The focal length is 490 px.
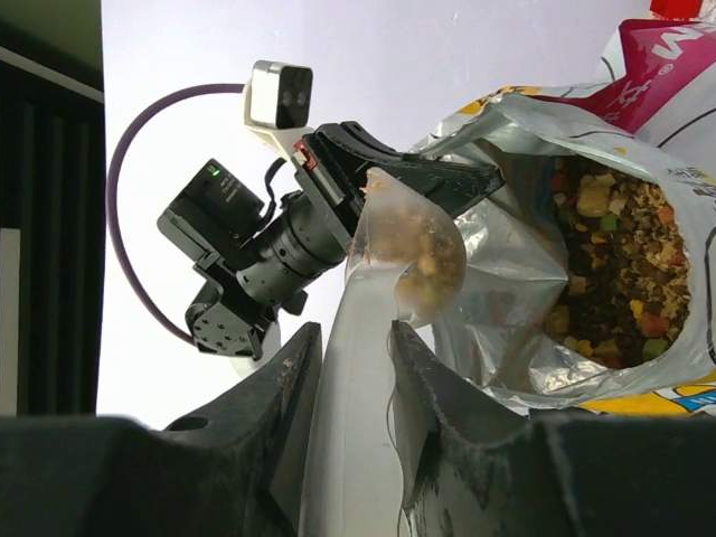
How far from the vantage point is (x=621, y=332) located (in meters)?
0.32

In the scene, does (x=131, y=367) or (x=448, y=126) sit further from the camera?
(x=131, y=367)

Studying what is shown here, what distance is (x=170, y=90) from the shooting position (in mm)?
882

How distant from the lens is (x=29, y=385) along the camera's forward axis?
6.476 feet

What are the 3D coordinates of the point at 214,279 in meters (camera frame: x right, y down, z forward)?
(-0.115, 0.009, 0.387)

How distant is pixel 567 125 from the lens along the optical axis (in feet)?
0.73

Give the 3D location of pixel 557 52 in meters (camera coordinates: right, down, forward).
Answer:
(0.311, -0.338, 0.753)

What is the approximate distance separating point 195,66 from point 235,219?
2.094 feet

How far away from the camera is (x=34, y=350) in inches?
77.45

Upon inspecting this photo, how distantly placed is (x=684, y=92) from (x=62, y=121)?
2354 mm

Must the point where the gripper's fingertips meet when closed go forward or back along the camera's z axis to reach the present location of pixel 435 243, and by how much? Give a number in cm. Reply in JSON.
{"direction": "forward", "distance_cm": 4.0}

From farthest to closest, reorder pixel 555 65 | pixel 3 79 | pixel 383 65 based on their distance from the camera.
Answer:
1. pixel 3 79
2. pixel 383 65
3. pixel 555 65

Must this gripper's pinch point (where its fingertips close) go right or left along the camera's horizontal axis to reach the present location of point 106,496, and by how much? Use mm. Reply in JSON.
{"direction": "left", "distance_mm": 16}

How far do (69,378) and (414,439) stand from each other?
2.46 meters

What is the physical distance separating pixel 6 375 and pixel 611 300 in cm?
216.7

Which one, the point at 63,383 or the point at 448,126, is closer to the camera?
the point at 448,126

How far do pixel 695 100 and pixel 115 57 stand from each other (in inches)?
37.57

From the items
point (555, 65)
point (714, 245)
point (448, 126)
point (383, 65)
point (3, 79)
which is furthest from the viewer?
point (3, 79)

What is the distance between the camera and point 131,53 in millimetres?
893

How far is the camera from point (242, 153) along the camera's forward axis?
2.774 ft

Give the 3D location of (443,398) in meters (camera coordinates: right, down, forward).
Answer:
(0.015, 0.024, 0.087)

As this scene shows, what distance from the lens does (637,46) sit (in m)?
0.28

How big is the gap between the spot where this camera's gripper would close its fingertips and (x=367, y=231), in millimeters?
53

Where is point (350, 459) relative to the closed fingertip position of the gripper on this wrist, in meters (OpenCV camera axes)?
(-0.001, 0.026, -0.033)

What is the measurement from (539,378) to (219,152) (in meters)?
0.72

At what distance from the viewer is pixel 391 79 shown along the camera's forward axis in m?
0.81

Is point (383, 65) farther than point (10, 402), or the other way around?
point (10, 402)
